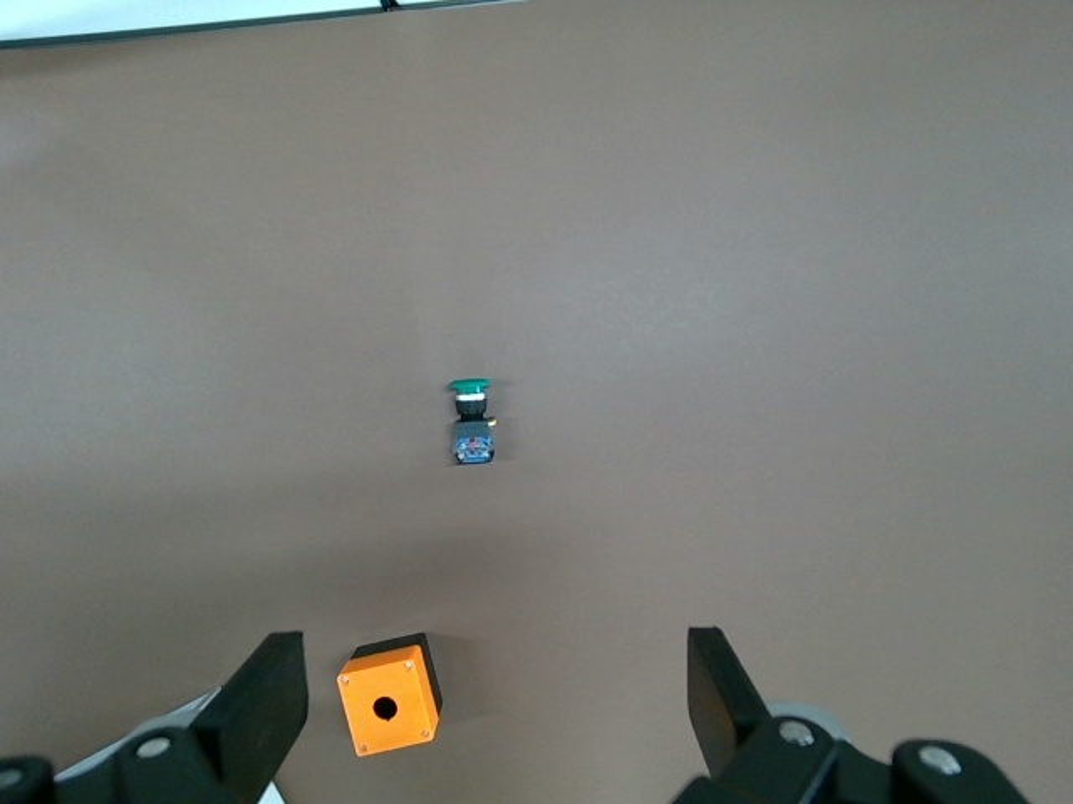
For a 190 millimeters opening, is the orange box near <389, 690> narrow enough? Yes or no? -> Yes.
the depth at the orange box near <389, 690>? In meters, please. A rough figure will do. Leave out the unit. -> 0.58
